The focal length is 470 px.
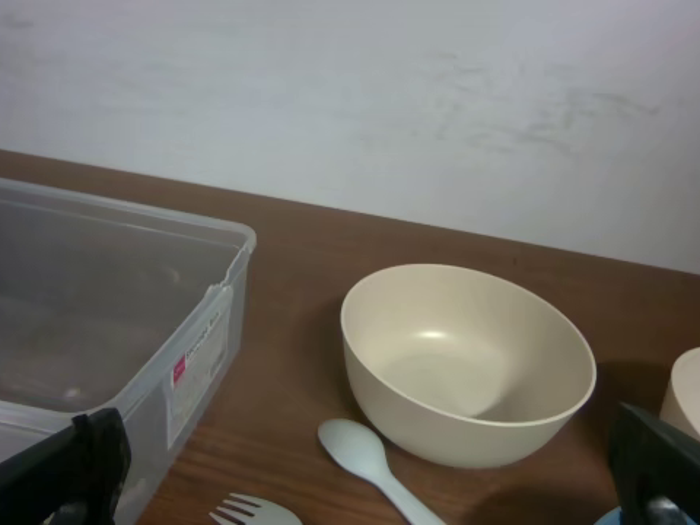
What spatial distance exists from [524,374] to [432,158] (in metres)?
0.323

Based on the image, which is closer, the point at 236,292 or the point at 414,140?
the point at 236,292

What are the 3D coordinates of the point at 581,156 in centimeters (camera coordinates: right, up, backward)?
(27.9, 12.7, -56.4)

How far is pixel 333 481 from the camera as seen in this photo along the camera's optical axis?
0.276 meters

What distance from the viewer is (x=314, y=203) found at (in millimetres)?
648

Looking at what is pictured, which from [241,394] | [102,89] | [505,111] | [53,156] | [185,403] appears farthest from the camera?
[53,156]

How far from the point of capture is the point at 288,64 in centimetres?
56.8

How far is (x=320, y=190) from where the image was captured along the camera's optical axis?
638 mm

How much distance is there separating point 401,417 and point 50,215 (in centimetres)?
29.2

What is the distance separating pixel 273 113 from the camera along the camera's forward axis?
599mm

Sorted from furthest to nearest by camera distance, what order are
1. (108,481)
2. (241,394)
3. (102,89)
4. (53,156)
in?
(53,156) > (102,89) > (241,394) > (108,481)

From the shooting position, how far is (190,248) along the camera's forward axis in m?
0.341

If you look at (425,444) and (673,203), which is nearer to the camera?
(425,444)

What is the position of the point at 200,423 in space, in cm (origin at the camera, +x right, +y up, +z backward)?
(-9.6, -10.3, -30.4)

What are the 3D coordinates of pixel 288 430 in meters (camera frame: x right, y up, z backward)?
(-0.040, -0.109, -0.306)

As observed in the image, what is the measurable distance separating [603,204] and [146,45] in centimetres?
60.2

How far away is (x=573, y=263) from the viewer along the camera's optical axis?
0.590 meters

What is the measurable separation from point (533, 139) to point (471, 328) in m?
0.292

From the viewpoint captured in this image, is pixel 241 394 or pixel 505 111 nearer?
pixel 241 394

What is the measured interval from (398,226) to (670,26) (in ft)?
1.195

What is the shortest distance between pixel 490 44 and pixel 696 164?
11.11 inches

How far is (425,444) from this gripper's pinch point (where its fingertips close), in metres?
0.190

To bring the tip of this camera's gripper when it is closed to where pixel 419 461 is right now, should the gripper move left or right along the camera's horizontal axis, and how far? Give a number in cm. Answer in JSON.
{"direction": "right", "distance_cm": 4.3}

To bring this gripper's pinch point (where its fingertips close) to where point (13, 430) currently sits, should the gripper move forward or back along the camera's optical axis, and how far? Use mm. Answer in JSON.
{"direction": "forward", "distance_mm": 91}

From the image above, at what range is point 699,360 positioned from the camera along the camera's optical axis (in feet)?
1.066

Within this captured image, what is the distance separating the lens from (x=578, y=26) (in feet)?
1.647

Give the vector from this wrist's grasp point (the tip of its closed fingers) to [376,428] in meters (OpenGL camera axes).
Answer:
(0.016, -0.067, -0.196)
